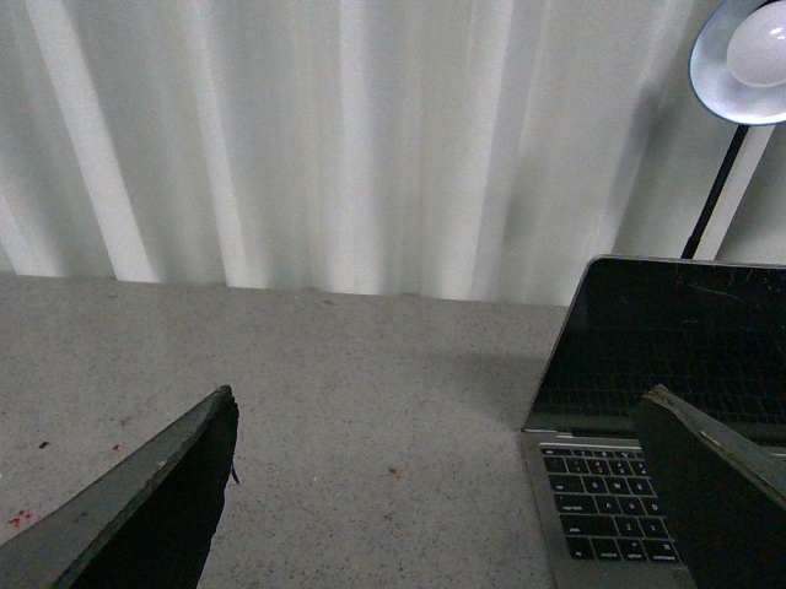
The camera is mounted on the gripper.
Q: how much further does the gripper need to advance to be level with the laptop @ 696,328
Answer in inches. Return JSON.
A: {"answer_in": 8.4}
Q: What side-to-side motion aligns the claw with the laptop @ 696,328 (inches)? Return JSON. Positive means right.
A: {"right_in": 8.2}
